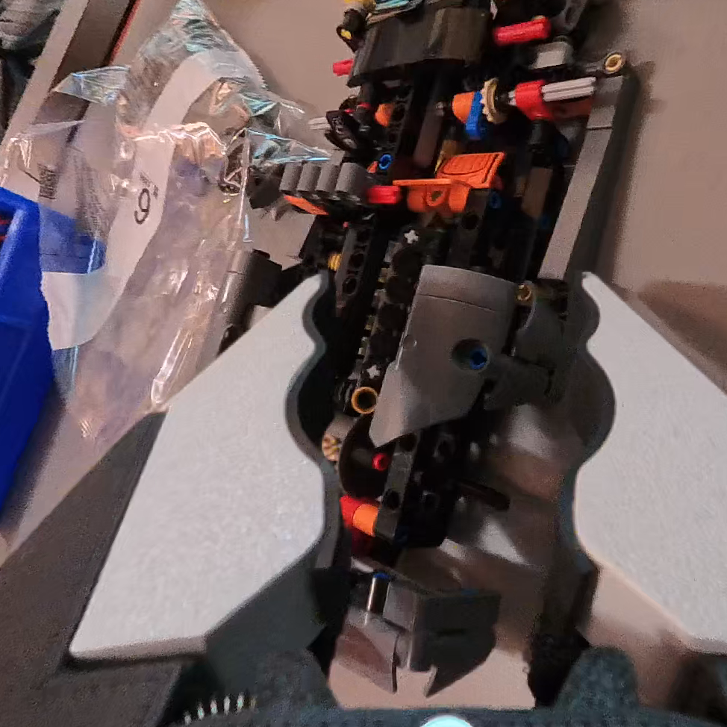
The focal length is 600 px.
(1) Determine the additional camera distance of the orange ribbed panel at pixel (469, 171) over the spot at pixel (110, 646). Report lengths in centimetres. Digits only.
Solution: 10.3
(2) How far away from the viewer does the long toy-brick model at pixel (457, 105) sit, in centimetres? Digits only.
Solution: 17.6
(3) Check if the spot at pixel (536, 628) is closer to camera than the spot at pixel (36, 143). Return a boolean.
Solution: True
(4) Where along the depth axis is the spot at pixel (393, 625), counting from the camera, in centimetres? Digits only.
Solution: 13.9
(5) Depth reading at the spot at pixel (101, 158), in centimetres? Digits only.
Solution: 36.7
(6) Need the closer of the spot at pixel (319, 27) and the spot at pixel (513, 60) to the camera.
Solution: spot at pixel (513, 60)
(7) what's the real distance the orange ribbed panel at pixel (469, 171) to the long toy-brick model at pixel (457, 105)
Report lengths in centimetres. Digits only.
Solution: 2.3
